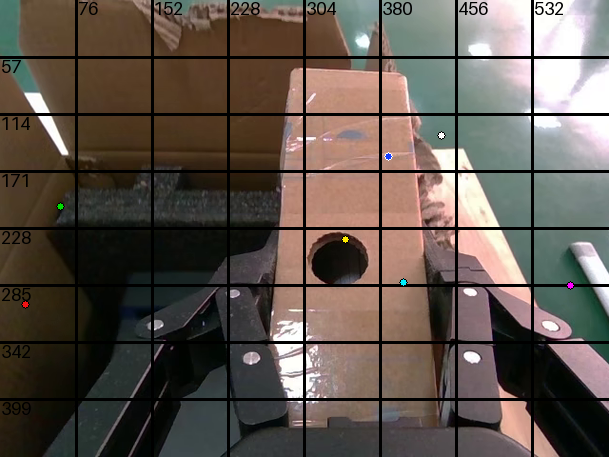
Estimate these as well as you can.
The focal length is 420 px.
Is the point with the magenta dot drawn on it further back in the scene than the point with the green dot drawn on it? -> yep
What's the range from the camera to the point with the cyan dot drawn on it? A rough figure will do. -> Depth: 13 centimeters.
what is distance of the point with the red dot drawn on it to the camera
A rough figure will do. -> 35 centimeters from the camera.
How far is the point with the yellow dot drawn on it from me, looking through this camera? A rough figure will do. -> Somewhere near 14 centimeters.
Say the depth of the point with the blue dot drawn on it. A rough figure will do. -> It's about 15 centimeters away.
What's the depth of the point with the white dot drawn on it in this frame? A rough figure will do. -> I'd estimate 160 centimeters.
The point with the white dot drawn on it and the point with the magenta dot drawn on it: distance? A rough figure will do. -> Looks like 71 centimeters.
